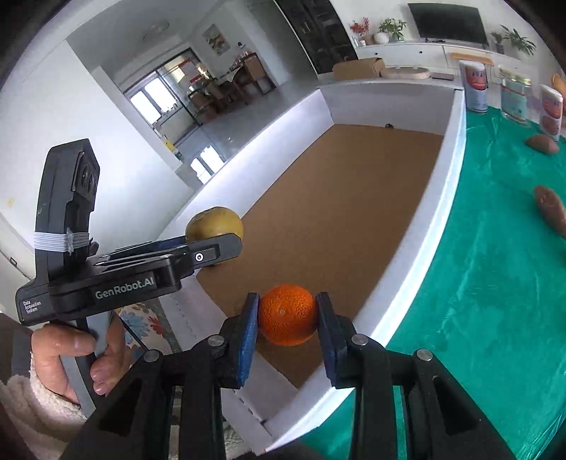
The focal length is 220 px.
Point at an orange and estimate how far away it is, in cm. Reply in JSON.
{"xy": [287, 315], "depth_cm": 10.2}
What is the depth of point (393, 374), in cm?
6.0
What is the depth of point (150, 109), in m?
3.611
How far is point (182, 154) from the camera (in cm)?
338.1
